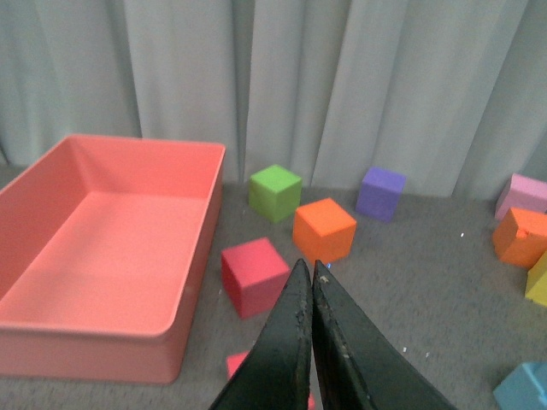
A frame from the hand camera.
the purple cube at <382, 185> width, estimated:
0.060 m.
